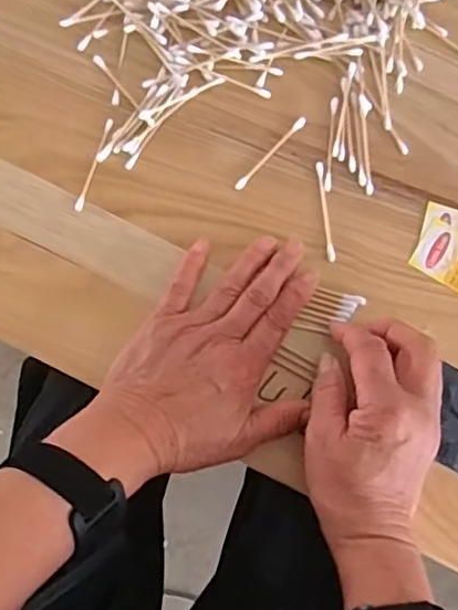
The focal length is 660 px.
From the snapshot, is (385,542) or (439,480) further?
(439,480)

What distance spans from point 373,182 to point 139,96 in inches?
6.89

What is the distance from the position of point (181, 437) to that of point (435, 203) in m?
0.235

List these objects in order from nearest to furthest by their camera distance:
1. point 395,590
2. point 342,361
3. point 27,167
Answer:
point 395,590 < point 342,361 < point 27,167

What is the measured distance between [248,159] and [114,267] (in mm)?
120

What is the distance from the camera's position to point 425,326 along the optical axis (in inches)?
17.11

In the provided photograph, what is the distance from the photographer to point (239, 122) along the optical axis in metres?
0.463

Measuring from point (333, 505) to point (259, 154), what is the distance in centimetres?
23.7

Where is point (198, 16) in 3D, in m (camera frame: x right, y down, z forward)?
(-0.022, -0.208, 0.467)

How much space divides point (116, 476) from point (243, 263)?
6.17 inches

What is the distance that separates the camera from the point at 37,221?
1.439 ft

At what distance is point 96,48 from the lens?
0.470m

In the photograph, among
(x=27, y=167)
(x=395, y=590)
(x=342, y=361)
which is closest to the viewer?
(x=395, y=590)

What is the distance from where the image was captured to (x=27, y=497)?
0.315m

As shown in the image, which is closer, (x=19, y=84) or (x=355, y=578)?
(x=355, y=578)

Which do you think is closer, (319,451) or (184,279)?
(319,451)

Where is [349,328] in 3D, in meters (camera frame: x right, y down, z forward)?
(0.073, 0.014, 0.406)

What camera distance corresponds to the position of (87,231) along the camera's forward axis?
0.440 m

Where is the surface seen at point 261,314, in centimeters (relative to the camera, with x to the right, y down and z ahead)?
(2.0, 0.6, 41.3)

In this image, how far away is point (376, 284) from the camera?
0.442m

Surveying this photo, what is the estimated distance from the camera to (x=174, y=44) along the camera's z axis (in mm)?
467

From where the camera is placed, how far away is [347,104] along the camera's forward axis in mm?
465
